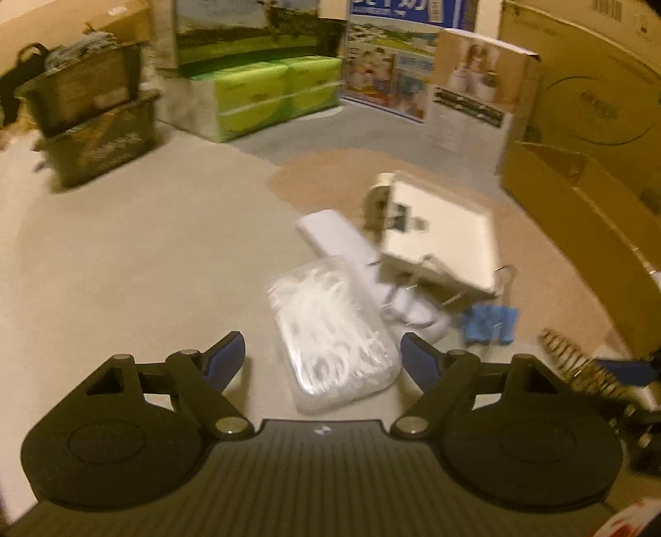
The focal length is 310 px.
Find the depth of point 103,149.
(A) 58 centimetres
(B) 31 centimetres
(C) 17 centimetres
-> (B)
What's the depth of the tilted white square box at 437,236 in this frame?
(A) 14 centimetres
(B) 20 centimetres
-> (B)
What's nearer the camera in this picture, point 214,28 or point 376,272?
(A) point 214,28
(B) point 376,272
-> (B)
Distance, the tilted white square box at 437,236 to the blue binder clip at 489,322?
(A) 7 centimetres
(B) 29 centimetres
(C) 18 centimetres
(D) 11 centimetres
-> (A)
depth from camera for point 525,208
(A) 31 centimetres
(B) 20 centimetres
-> (A)
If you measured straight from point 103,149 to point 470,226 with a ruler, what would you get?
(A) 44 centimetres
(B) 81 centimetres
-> (A)
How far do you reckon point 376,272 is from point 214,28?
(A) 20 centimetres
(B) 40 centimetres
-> (B)
